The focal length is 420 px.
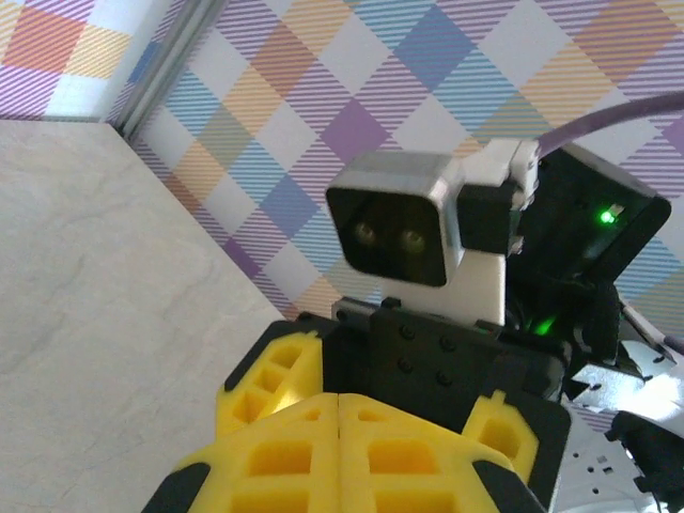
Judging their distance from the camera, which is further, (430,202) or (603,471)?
(603,471)

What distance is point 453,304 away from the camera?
169mm

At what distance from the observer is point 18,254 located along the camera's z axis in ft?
1.555

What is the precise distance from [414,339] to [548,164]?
0.100m

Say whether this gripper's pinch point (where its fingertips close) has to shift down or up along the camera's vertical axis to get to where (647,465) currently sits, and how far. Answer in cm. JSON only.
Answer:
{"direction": "down", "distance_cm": 14.9}

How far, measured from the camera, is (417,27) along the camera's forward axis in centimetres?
63.0

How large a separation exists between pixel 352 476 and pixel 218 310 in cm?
61.3

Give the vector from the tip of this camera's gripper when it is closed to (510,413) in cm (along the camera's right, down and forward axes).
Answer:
(5.0, 1.0, 2.9)

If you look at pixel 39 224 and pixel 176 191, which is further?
pixel 176 191

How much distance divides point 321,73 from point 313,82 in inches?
0.78

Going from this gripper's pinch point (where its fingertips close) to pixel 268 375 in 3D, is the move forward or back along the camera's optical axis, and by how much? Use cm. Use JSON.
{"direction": "forward", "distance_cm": 6.1}

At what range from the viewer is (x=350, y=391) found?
0.615ft

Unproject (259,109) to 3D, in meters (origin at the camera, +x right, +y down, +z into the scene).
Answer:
(-0.136, -0.263, 0.743)

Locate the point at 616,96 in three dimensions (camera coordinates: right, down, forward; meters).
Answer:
(0.390, -0.224, 0.578)

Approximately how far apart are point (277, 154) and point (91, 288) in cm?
38.3

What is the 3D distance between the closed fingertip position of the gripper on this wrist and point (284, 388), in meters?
0.056

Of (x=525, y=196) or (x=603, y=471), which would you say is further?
(x=603, y=471)

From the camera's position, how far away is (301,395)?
0.499 ft

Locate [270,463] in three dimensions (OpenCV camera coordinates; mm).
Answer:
(-11, 36, 73)

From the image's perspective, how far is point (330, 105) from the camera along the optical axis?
0.703 metres

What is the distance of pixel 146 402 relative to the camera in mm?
467

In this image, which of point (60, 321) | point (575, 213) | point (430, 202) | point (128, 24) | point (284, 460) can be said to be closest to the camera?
point (284, 460)

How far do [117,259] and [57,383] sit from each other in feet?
0.652

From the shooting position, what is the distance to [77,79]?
0.651m

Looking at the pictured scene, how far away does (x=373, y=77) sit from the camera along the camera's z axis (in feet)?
2.196

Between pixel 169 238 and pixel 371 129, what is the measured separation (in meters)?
0.374

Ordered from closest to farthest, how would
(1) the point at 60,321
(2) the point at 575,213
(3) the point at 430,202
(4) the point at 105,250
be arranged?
1. (3) the point at 430,202
2. (2) the point at 575,213
3. (1) the point at 60,321
4. (4) the point at 105,250
